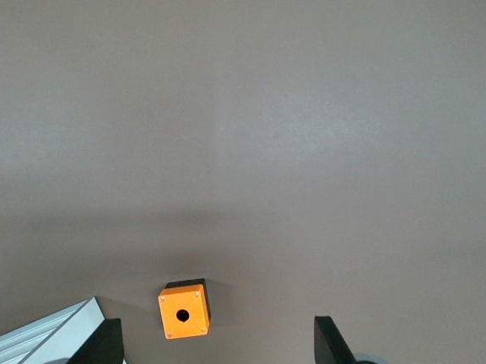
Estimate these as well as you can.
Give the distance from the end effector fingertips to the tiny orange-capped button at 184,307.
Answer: 16.0 inches.
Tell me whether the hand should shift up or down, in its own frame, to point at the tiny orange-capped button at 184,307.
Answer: Down.
